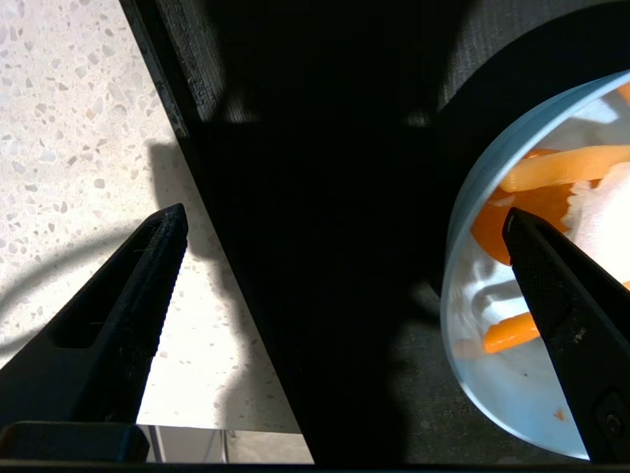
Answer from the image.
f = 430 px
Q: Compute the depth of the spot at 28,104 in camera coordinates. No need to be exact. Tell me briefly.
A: 16 centimetres.
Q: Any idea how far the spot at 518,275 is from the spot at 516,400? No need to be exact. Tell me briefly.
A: ~4 centimetres
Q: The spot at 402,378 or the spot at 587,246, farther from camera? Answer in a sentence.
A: The spot at 402,378, it's more distant.
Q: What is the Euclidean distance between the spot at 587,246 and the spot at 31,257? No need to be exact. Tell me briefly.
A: About 21 centimetres.
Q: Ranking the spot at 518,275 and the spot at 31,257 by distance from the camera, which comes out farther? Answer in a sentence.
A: The spot at 31,257 is further.
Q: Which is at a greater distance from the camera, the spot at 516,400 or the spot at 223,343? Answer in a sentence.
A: The spot at 223,343 lies farther out.
